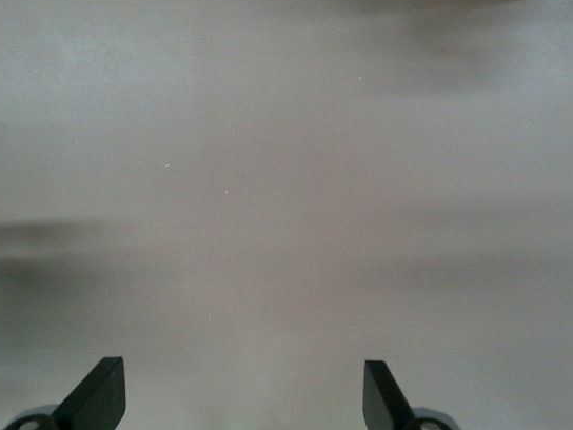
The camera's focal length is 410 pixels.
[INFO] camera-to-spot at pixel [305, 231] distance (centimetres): 58
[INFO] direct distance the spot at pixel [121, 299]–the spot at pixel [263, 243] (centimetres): 24
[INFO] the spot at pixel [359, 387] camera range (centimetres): 64
